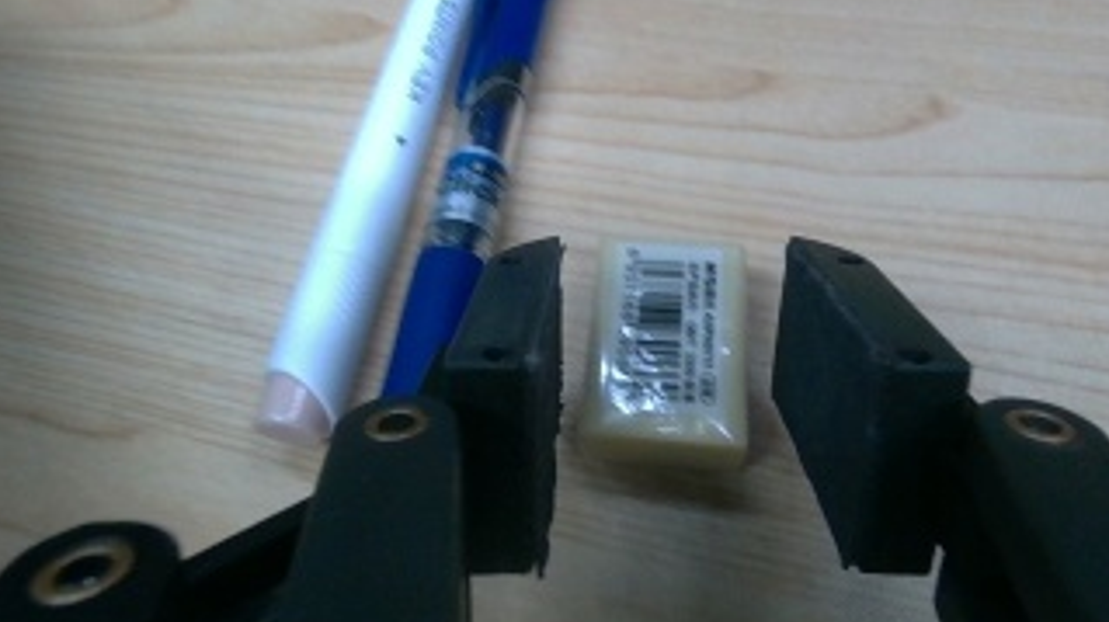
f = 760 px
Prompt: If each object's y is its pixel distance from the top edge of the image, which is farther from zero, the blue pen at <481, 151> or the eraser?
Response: the eraser

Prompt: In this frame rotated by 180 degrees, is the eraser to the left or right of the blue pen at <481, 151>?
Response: left

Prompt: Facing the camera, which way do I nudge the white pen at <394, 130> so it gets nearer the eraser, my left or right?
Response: left

